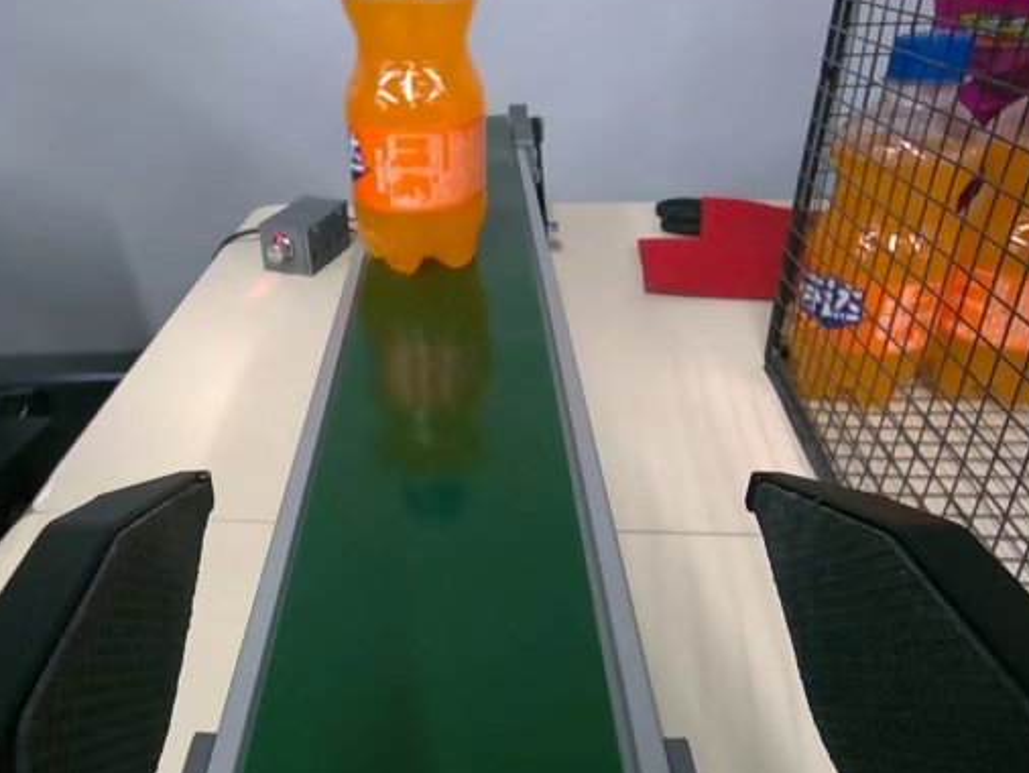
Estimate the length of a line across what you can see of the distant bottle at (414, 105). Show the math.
Physical span ≈ 6.0 cm
Edge pixels: (348, 109), (482, 102)
Span in pixels = sqrt((482 - 348)^2 + (109 - 102)^2) = 134 px
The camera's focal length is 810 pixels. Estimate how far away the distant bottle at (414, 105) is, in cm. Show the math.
Depth = focal length * physical span / span in pixels = 810 * 6.0 / 134 = 36.3 cm
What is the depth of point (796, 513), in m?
0.092
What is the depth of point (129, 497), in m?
0.088
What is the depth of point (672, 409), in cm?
39.9
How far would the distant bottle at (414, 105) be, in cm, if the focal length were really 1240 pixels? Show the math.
Depth = focal length * physical span / span in pixels = 1240 * 6.0 / 134 = 55.5 cm
